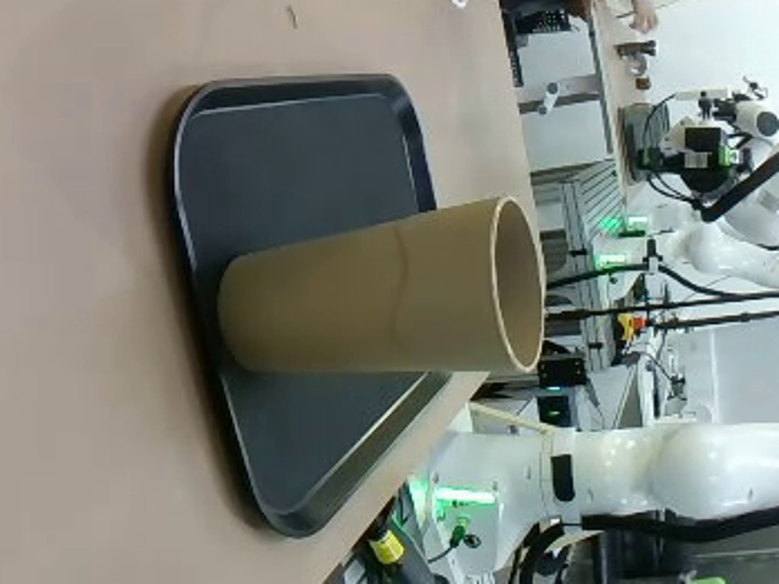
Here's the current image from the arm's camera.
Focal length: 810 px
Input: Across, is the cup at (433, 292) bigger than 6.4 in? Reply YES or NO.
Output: NO
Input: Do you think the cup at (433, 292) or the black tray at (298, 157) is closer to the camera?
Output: the cup
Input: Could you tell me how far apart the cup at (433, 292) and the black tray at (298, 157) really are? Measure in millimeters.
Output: 190 mm
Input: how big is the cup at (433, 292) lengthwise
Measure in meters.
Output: 0.171 m
